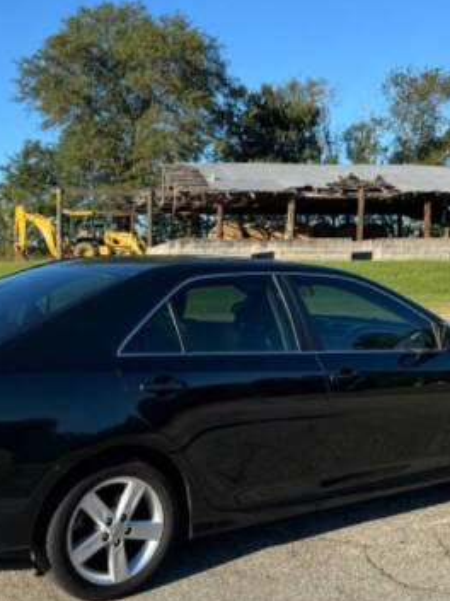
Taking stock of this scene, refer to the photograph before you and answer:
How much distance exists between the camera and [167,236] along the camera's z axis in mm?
49527

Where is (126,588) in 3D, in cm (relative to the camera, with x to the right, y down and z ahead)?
(-44, 131, 325)

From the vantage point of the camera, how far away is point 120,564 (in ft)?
10.6

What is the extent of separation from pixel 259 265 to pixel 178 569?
1679mm

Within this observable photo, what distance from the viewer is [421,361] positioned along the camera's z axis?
4390 millimetres

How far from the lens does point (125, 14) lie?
188 feet

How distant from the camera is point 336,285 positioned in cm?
434

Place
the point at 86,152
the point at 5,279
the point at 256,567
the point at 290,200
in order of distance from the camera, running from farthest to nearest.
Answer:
the point at 86,152, the point at 290,200, the point at 5,279, the point at 256,567

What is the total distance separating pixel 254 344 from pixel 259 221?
4140 centimetres

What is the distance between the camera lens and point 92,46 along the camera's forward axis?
56.1 m

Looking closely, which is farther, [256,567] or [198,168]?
[198,168]

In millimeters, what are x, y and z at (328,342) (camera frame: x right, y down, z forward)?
(560, 232, 4084)

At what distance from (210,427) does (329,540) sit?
1111 mm

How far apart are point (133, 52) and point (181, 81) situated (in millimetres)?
3949

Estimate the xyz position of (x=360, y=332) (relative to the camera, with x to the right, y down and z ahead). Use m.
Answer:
(0.79, 0.19, 4.37)

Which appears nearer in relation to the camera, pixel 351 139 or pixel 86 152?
pixel 86 152

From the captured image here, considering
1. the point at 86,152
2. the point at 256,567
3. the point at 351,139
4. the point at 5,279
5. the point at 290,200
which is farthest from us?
the point at 351,139

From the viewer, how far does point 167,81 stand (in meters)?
54.9

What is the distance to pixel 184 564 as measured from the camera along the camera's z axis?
3.66m

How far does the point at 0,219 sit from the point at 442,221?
36358mm

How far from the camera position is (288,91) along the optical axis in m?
62.0

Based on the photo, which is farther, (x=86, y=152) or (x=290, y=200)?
(x=86, y=152)

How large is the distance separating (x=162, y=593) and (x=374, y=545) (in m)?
1.27
